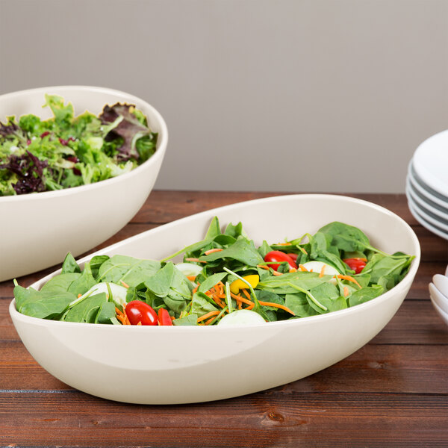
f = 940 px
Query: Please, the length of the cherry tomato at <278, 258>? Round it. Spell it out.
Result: three centimetres
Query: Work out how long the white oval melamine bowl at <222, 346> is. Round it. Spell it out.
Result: thirty-one centimetres
